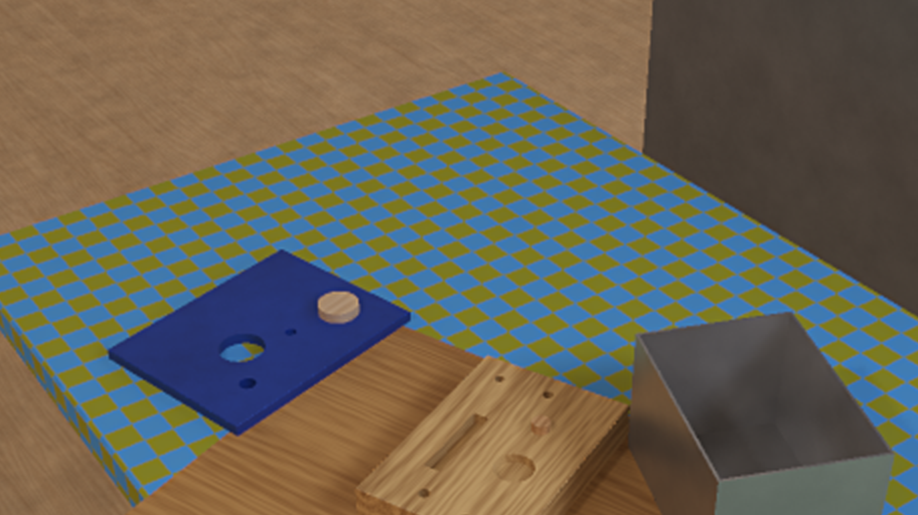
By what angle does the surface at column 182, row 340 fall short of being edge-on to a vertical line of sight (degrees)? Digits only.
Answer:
90
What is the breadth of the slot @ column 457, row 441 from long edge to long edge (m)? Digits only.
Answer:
0.01
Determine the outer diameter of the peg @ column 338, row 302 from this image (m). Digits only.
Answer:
0.03
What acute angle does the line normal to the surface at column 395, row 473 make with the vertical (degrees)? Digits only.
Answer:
0
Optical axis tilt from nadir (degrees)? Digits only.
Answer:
57
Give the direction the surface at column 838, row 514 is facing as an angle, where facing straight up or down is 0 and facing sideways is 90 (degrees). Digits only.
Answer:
90
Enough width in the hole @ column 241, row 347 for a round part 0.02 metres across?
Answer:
Yes.
